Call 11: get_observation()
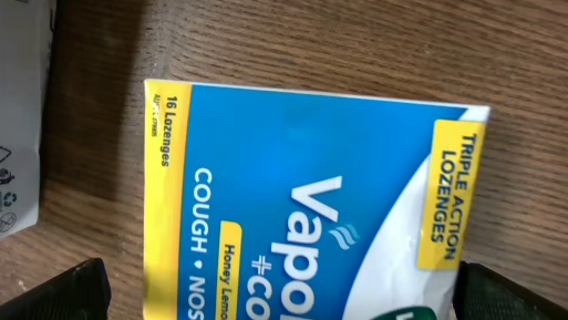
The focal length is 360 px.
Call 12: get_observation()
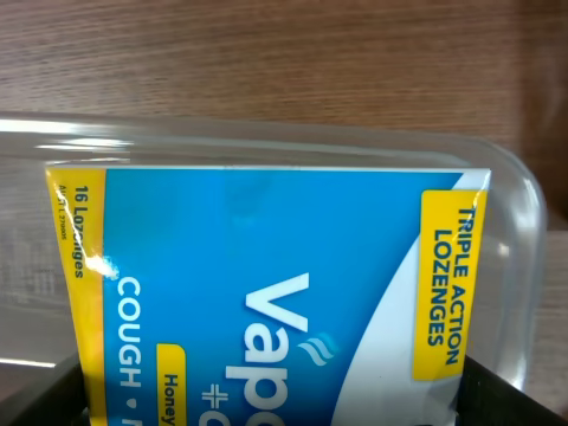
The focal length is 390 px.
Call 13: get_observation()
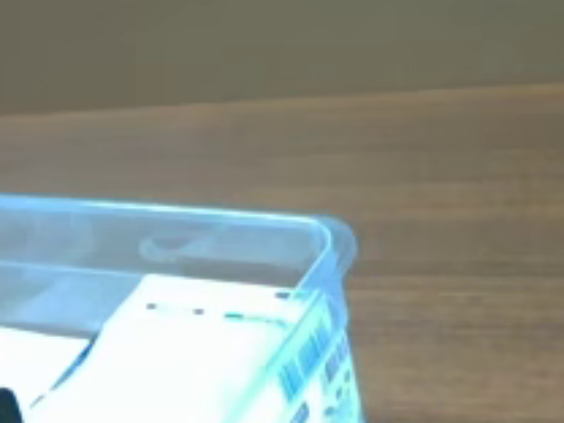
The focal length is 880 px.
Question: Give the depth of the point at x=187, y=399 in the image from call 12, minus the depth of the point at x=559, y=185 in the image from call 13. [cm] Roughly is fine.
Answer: -42 cm

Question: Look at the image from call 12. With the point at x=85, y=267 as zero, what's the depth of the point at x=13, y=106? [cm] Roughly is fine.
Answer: About 12 cm

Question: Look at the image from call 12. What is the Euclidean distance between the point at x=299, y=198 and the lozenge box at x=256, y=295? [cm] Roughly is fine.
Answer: About 2 cm

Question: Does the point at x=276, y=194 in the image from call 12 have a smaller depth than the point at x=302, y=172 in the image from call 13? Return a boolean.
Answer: True

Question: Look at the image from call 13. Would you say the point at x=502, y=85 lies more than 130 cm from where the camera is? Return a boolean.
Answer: False

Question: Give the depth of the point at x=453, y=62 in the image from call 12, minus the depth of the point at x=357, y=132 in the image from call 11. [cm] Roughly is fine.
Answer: 9 cm

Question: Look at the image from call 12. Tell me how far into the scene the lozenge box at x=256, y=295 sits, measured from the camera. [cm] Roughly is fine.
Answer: About 7 cm

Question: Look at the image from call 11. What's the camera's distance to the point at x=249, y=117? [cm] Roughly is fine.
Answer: About 8 cm

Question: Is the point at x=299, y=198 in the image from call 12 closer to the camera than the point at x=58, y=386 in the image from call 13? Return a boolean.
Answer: True

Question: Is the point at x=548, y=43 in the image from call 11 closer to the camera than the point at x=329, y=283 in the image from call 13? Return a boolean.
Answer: True

